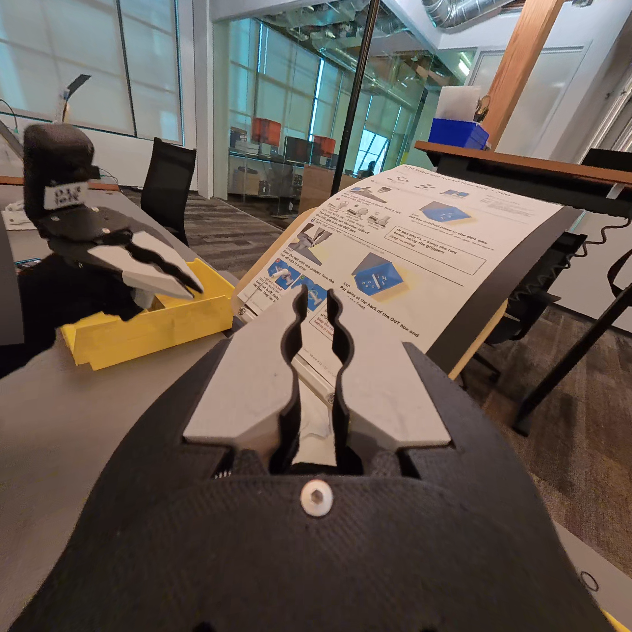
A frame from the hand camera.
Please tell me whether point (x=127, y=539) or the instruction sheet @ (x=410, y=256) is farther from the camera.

The instruction sheet @ (x=410, y=256) is more distant.

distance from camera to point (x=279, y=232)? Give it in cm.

394.1 centimetres or so.

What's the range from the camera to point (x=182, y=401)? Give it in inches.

That's 2.9 inches.

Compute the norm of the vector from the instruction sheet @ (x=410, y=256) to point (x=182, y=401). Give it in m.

0.328 metres

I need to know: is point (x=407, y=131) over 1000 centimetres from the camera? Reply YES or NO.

NO

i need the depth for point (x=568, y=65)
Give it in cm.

I'd say 253.5 centimetres.

